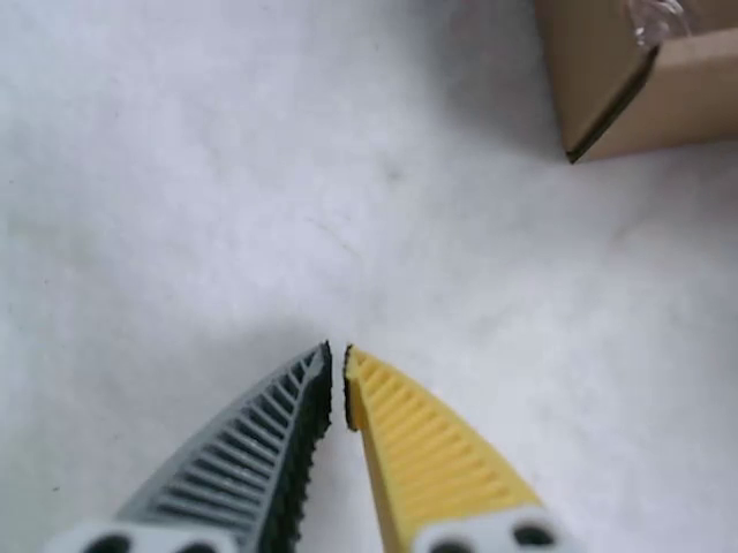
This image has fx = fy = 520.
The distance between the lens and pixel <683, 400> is 142 mm.
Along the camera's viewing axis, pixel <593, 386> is 146 mm out.
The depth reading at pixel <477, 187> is 158 mm.
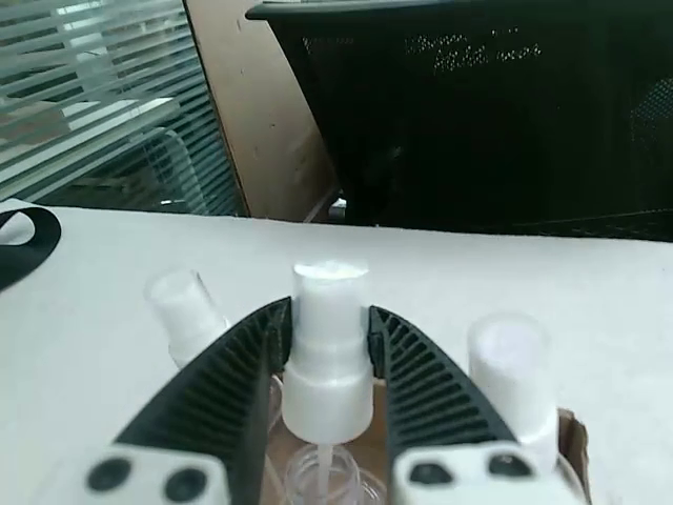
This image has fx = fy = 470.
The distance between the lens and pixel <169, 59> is 993 mm.
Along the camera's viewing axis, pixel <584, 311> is 333 mm out.
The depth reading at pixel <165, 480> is 72 mm.
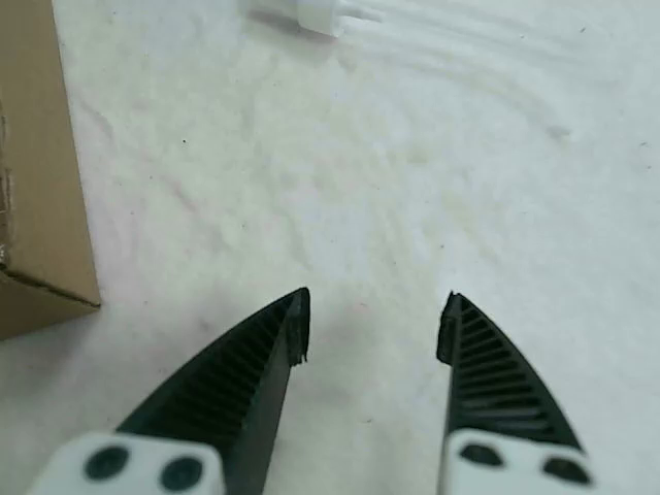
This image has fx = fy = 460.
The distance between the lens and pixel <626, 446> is 184 mm.
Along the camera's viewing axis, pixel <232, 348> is 108 mm out.
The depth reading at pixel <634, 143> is 234 mm.
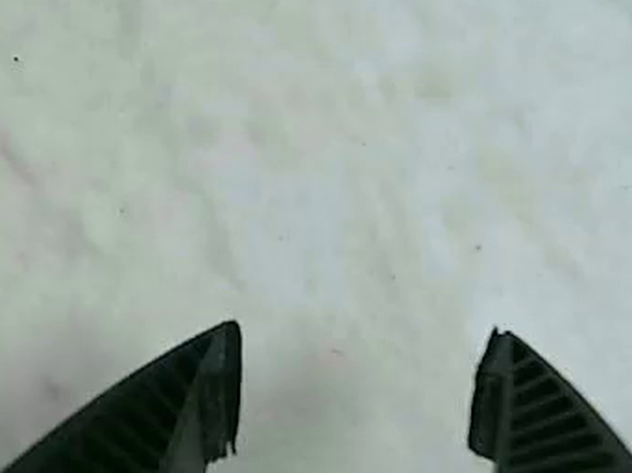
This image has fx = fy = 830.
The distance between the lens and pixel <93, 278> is 206 mm.
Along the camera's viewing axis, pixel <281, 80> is 228 mm out.
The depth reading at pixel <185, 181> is 216 mm.
